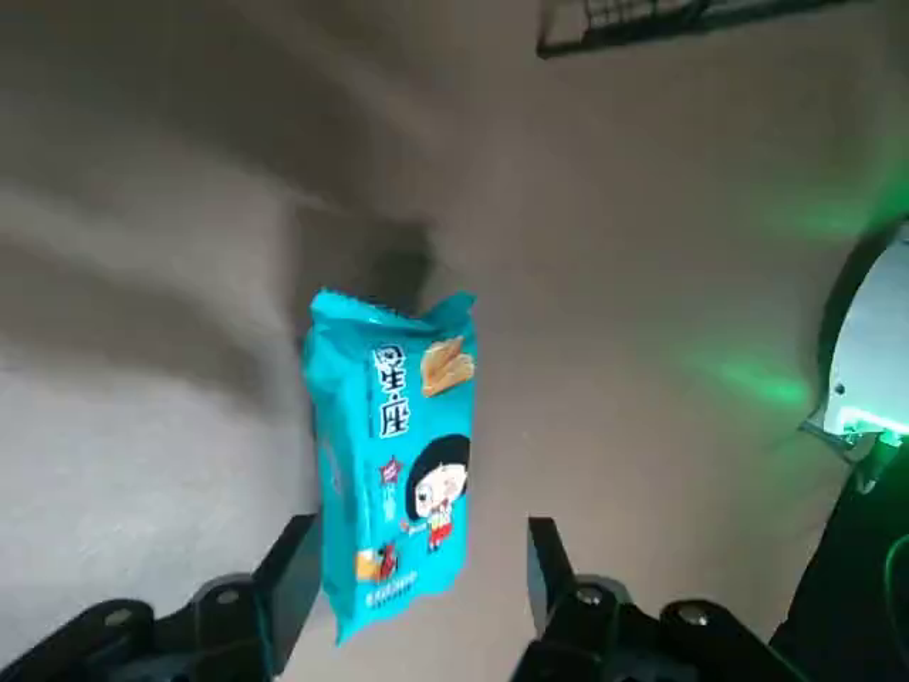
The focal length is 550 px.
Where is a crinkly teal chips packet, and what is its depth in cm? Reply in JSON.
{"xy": [389, 377], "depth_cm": 15.3}
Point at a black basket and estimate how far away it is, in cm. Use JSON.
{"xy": [594, 24], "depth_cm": 20.4}
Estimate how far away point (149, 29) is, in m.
0.13
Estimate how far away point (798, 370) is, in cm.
41.0
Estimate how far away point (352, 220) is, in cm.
17.5
